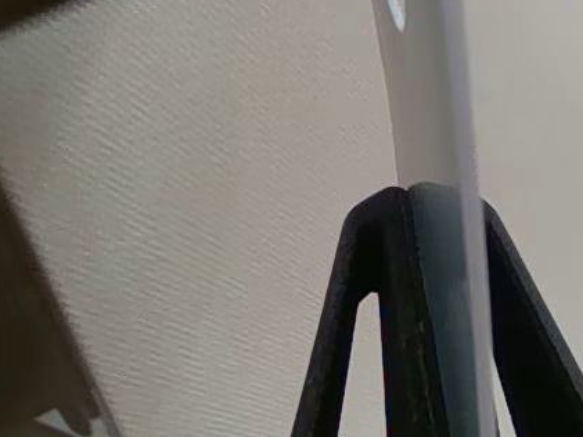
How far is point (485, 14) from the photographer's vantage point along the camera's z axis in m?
0.359

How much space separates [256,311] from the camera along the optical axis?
29.0 centimetres

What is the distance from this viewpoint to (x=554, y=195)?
0.461m

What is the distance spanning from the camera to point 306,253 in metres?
0.301

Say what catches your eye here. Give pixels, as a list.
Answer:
- sign (436,80)

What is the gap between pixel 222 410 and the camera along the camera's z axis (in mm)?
287

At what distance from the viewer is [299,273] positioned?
0.302m

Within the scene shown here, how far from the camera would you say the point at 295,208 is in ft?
0.947
